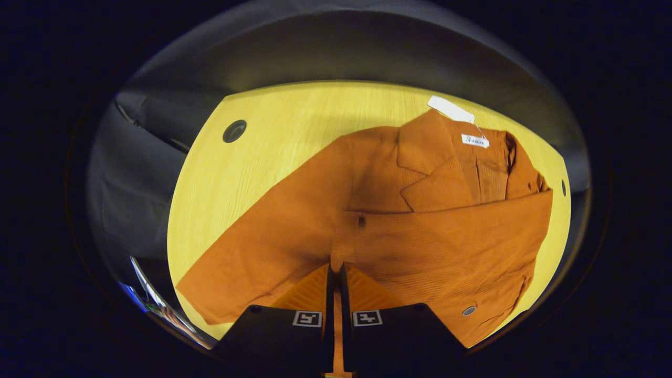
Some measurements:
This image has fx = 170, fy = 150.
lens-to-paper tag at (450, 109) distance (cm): 21.6
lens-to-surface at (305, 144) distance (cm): 22.7
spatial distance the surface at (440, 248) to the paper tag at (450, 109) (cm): 26.6
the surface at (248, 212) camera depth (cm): 19.8
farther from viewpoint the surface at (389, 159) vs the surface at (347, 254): surface at (389, 159)
